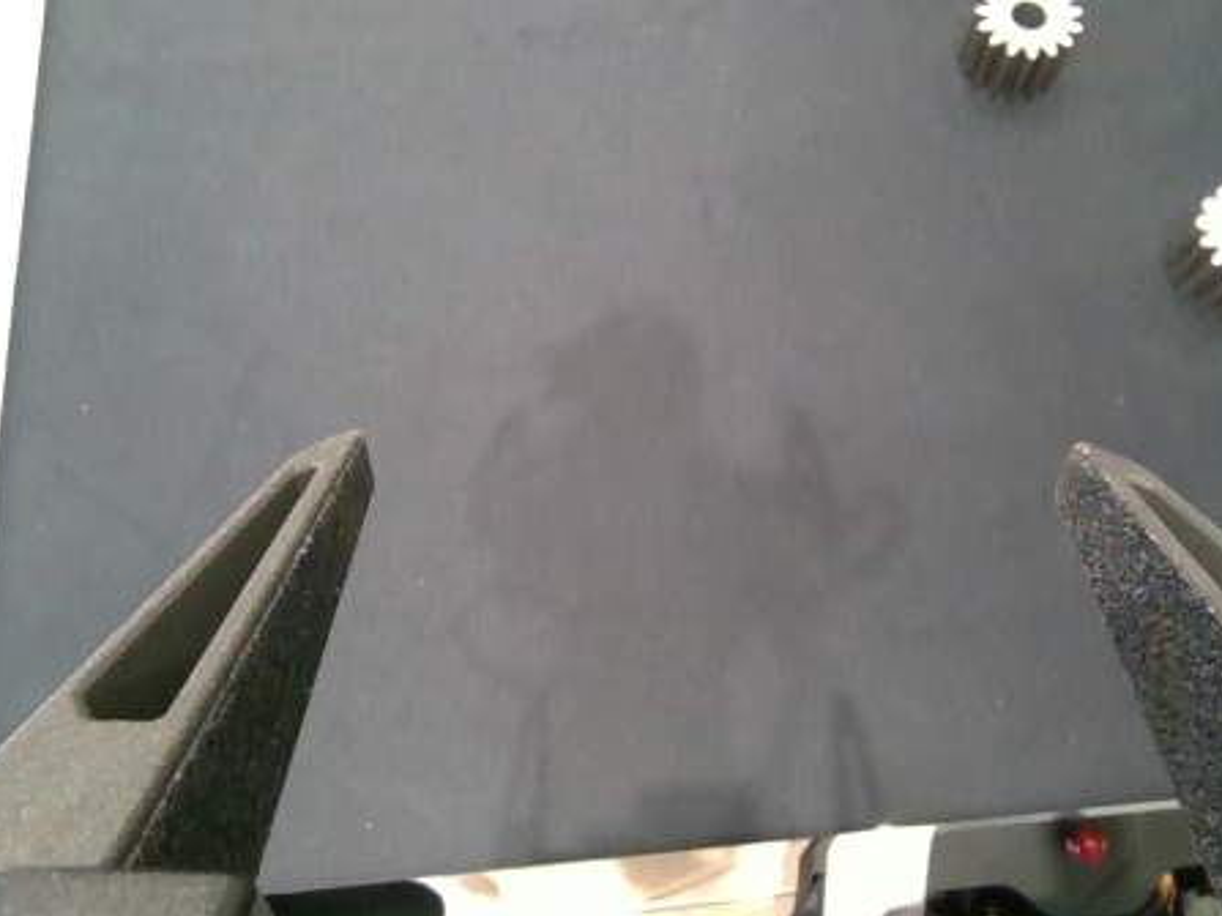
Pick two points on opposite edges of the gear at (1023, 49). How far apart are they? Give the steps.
True span: about 4.3 cm
Edges: (960, 49), (1070, 49)
Span in the image = 1070 - 960 = 110 px
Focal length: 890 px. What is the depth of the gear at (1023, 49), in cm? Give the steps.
Depth = focal length * true span / span in the image = 890 * 4.3 / 110 = 34.8 cm
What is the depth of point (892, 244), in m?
0.36
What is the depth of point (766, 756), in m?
0.31
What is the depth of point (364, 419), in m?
0.35
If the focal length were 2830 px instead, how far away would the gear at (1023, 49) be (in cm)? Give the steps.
Depth = focal length * true span / span in the image = 2830 * 4.3 / 110 = 110.6 cm
